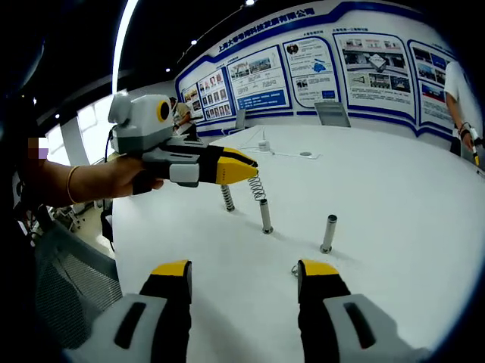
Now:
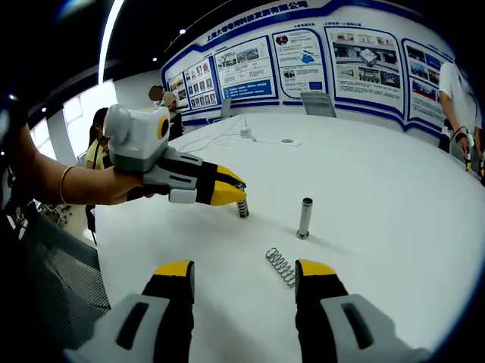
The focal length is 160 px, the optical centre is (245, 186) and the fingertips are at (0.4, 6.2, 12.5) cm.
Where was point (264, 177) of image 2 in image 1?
[286, 192]
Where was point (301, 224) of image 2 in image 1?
[325, 239]
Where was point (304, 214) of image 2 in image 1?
[328, 230]
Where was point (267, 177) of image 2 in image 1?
[288, 192]
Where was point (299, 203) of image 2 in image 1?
[324, 219]
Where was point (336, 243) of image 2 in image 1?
[357, 257]
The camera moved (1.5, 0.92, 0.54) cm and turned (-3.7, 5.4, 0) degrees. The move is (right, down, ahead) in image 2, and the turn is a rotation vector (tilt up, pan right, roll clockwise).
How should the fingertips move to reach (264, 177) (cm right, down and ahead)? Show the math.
Same point in image 1: (286, 192)
Lens distortion: small
Corrected for the turn = (286, 192) rotated by (3.7, -5.4, 0) degrees = (270, 182)
Parallax in x = 270 - 264 = 6 px, too small to triangulate
Depth by eye ≈ 33.5 cm
Right of the camera ≈ 4.1 cm
Down from the camera ≈ -2.0 cm
Offset = (right, down, depth) - fingertips = (4.1, -2.0, 33.5) - (0.4, 6.2, 12.5) = (3.7, -8.2, 21.0) cm
Would the fingertips close on that exact spot? no
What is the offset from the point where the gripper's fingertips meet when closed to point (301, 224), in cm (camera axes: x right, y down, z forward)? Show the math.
Same point in image 1: (325, 239)
Lens distortion: too large to triangulate
Depth by eye ≈ 18.2 cm
Right of the camera ≈ 6.8 cm
Down from the camera ≈ 4.6 cm
Offset = (right, down, depth) - fingertips = (6.8, 4.6, 18.2) - (0.4, 6.2, 12.5) = (6.4, -1.6, 5.7) cm
Would the fingertips close on that exact spot? no
